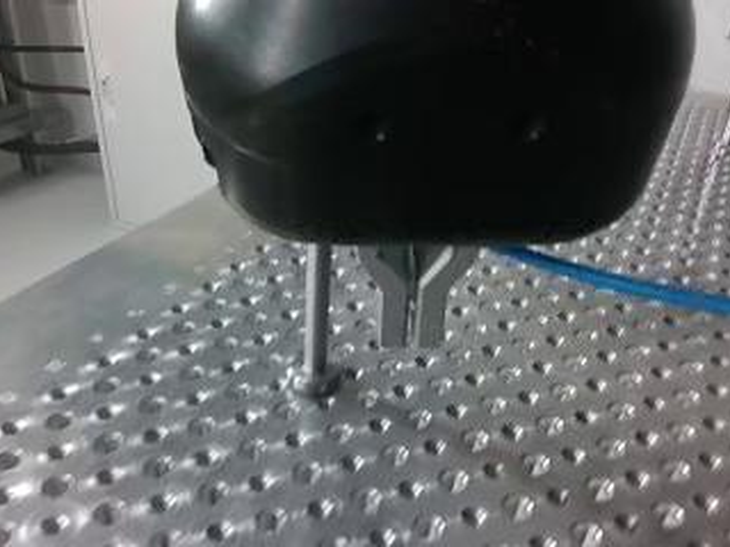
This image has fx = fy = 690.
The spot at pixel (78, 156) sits 208.7 cm from the camera.
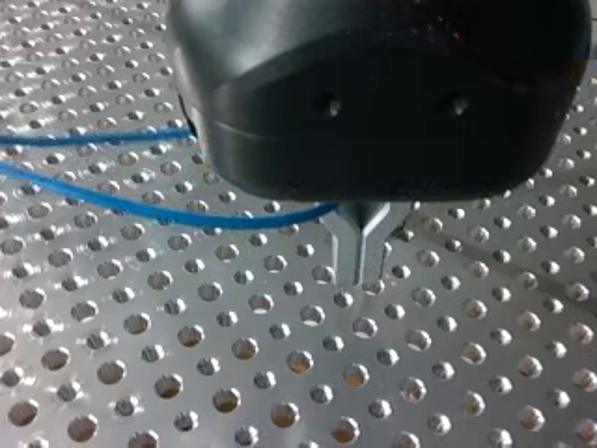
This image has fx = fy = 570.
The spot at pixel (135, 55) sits 31.8 cm from the camera.
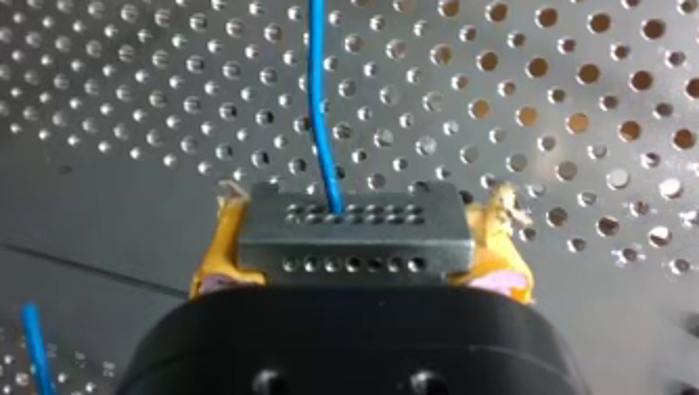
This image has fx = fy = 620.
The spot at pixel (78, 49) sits 32.7 cm from the camera.
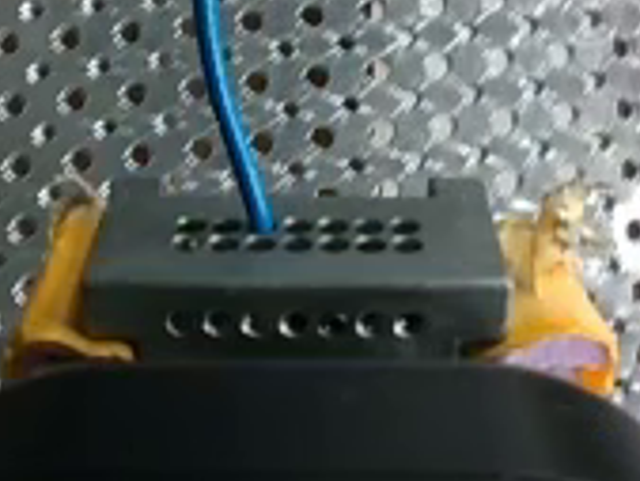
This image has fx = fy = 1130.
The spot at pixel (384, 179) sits 37.2 cm from the camera.
